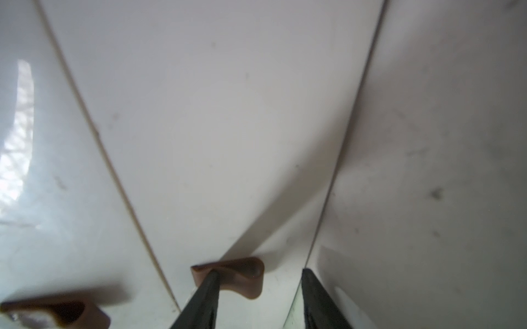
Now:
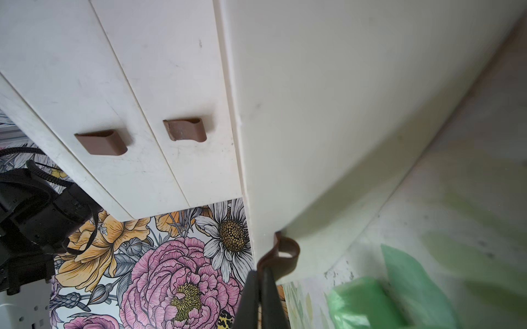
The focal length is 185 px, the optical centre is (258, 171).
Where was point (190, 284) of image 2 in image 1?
out of view
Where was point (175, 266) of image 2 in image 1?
out of view
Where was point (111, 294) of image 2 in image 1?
out of view
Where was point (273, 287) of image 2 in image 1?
on the gripper
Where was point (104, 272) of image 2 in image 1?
out of view
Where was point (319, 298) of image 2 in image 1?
out of view
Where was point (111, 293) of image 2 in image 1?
out of view
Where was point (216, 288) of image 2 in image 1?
out of view
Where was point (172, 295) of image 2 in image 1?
out of view
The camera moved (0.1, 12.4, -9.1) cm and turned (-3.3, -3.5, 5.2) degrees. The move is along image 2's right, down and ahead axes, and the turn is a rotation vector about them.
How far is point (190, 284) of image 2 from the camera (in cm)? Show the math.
Match in image 1: out of view, so can't triangulate
Depth by eye ≈ 57.4 cm
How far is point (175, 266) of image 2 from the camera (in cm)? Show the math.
Match in image 1: out of view, so can't triangulate
Depth by eye ≈ 58.3 cm
